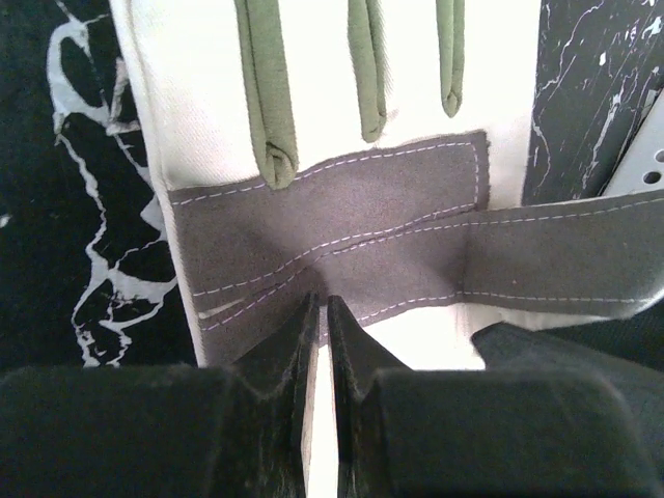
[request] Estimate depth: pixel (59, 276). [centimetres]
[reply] 10.3
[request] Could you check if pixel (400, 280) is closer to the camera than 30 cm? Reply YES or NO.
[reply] YES
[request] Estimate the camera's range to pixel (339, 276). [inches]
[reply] 5.9
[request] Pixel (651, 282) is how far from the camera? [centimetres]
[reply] 11.4
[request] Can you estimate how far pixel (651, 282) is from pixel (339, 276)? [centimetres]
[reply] 9.4
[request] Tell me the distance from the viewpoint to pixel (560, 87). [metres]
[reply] 0.200
